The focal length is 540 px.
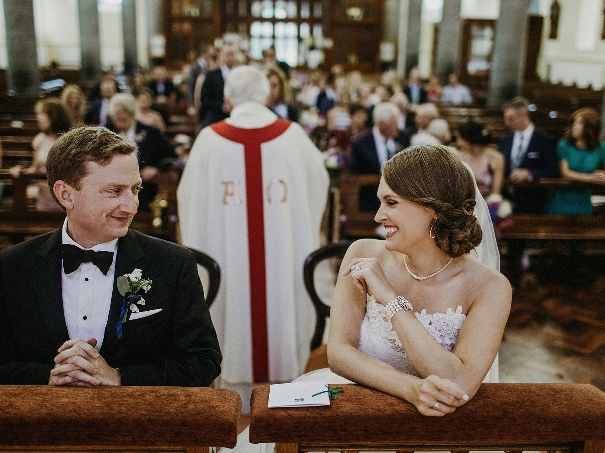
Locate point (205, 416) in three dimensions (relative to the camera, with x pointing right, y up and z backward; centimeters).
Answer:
(-22, -42, -119)

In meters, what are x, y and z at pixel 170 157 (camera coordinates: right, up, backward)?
(-1.09, 0.57, -4.42)

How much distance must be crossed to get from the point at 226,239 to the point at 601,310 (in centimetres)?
308

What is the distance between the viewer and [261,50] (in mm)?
21447

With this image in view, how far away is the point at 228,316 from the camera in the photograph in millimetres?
3136

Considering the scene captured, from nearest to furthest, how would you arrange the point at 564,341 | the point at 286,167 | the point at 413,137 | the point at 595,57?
1. the point at 286,167
2. the point at 564,341
3. the point at 413,137
4. the point at 595,57

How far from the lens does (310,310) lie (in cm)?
328

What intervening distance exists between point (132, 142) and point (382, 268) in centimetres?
92

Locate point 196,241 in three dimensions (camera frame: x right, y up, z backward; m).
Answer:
(-0.62, -0.09, -3.15)

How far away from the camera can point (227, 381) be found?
10.4ft

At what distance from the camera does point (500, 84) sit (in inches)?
465

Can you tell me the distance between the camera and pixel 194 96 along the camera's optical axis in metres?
8.32

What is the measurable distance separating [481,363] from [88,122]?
6.84 metres

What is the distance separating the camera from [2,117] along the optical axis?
28.6ft

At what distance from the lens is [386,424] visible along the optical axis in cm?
124

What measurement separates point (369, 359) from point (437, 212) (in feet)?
1.63

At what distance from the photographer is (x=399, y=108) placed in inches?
311

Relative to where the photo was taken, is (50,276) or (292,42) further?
(292,42)

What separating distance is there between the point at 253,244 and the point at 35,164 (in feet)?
8.92

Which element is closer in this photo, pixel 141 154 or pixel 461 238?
pixel 461 238

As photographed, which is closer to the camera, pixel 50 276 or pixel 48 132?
pixel 50 276

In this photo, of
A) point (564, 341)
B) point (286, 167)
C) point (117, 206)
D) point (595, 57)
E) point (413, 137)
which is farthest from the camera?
point (595, 57)

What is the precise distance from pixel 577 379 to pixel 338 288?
2.16 metres
